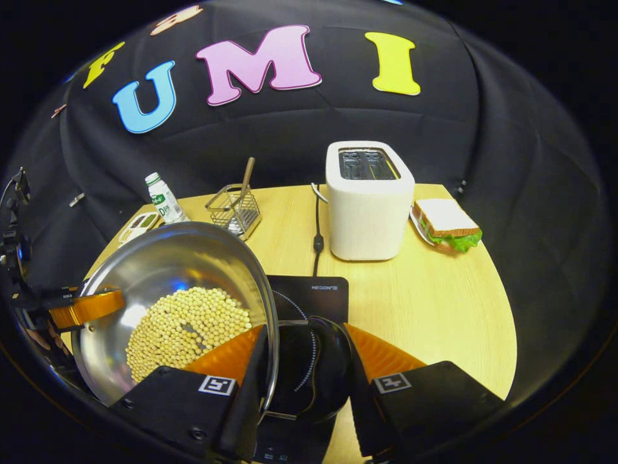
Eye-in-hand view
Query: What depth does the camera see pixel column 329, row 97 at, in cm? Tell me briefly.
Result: The distance from the camera to pixel column 329, row 97 is 49.8 cm.
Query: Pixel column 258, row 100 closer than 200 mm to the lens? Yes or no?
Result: No
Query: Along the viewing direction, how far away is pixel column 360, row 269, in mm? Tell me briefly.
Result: From where the picture was taken, pixel column 360, row 269 is about 331 mm away.
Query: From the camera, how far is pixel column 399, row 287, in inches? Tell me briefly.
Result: Measured from the camera, pixel column 399, row 287 is 11.4 in away.
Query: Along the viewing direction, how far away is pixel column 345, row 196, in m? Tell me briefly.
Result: The estimated depth of pixel column 345, row 196 from the camera is 0.253 m.
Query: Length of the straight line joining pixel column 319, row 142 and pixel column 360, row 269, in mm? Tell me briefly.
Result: Straight-line distance, pixel column 319, row 142 to pixel column 360, row 269: 496 mm.
